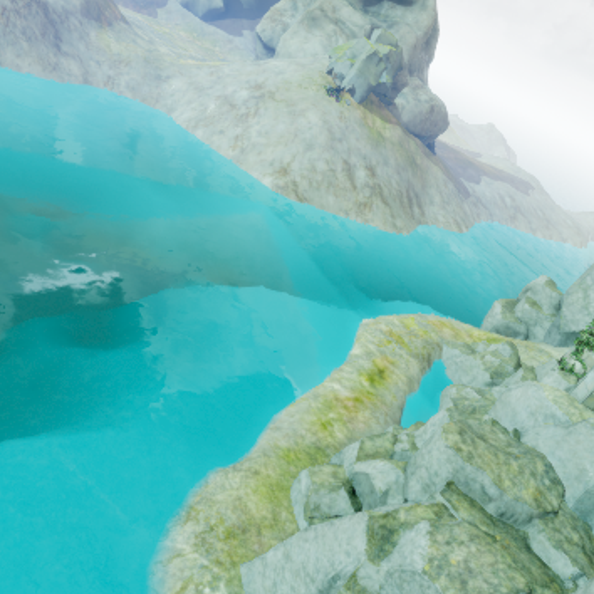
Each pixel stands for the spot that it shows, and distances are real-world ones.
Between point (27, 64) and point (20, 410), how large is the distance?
2641cm

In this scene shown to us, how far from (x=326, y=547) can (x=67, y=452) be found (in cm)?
712

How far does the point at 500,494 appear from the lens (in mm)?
12503

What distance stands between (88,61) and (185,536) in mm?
36412

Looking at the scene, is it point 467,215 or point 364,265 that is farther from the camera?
point 467,215

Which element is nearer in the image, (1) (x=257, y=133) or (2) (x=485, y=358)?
(2) (x=485, y=358)

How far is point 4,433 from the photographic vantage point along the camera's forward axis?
53.7 ft

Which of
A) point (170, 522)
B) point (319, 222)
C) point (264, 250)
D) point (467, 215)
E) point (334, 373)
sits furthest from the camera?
point (467, 215)

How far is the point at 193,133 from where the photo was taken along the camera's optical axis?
38.6m

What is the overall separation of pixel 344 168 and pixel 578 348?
71.9ft

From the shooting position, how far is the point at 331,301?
33.4 metres

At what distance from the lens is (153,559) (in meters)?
12.5

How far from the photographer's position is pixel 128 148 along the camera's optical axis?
120 ft

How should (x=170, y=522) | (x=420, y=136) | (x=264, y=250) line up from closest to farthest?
(x=170, y=522) < (x=264, y=250) < (x=420, y=136)

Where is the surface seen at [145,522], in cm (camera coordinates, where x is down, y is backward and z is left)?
(546, -1322, 373)

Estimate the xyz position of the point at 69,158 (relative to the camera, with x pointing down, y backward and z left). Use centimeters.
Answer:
(-851, -3148, 1395)

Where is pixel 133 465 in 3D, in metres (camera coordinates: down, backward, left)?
(4.47, -14.38, 4.40)

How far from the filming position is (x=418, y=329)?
2775 centimetres

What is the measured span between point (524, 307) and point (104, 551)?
86.0ft

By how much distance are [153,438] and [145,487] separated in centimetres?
182

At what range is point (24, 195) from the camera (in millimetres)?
29338

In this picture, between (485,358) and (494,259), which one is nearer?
(485,358)

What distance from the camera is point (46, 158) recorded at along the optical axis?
3066 cm
